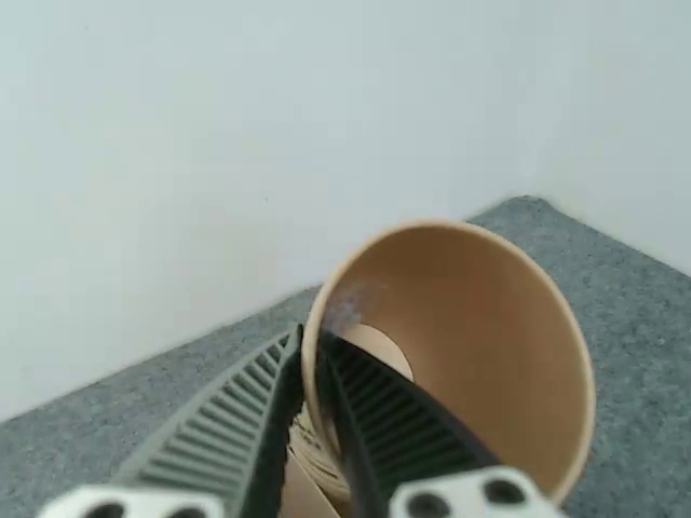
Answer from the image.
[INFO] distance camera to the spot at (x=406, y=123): 54 centimetres
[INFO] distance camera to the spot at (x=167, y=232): 43 centimetres
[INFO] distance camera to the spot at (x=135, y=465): 8 centimetres
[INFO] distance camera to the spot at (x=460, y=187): 65 centimetres
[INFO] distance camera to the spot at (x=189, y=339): 50 centimetres
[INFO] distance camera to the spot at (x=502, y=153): 67 centimetres
